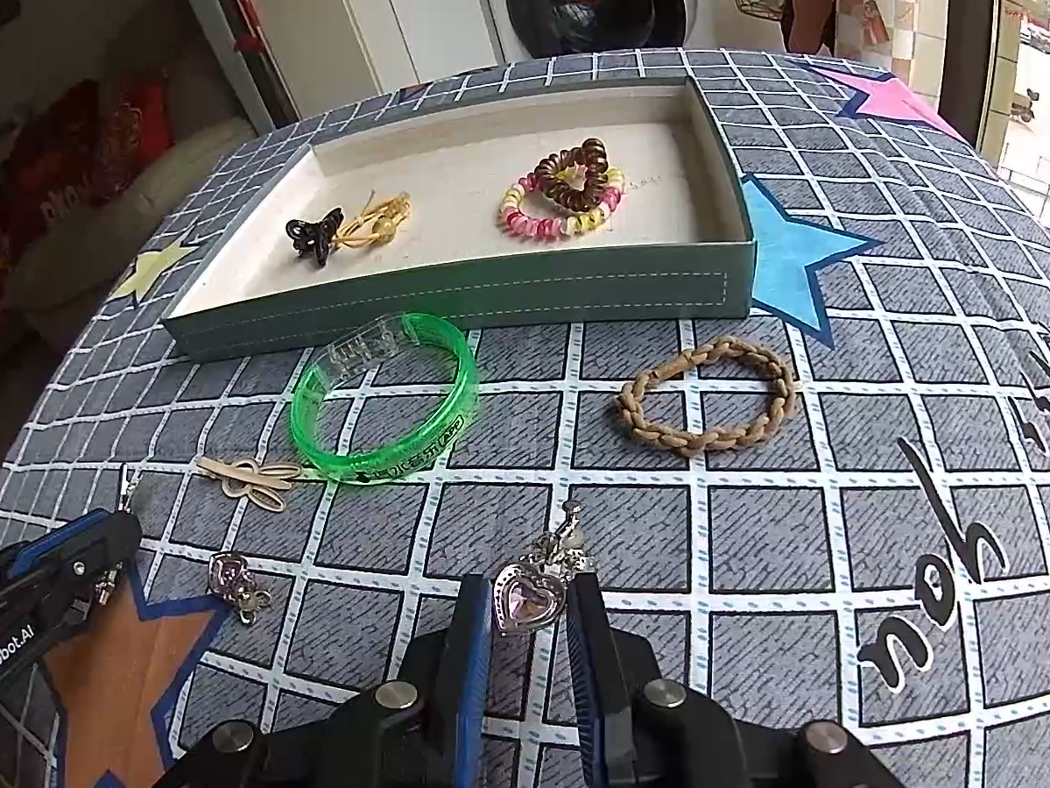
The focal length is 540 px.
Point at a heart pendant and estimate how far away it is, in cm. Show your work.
Pixel: (527, 599)
Edge pixels: (529, 565), (529, 633)
Size in the image = 633 − 565 = 68 px
Real size ≈ 1.8 cm
Distance = focal length × real size / size in the image = 540 × 1.8 / 68 = 14.3 cm
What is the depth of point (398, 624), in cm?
15.5
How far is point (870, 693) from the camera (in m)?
0.112
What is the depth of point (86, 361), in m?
0.324
